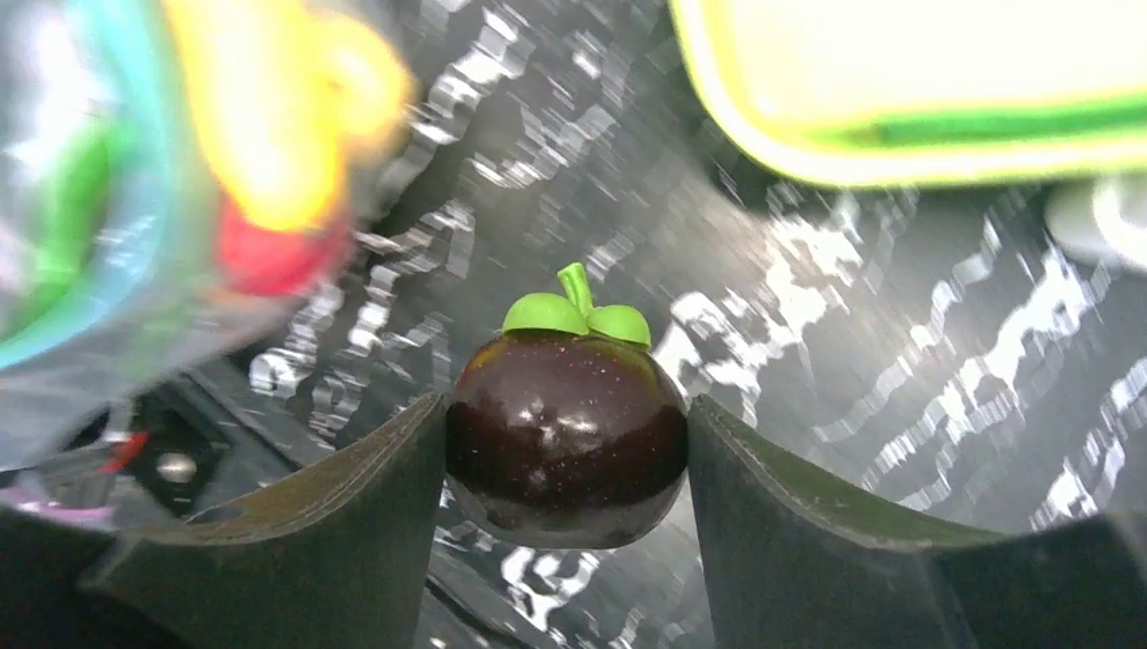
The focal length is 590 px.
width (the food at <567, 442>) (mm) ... 60
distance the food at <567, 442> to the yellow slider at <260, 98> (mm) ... 186
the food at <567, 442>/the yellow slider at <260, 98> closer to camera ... food
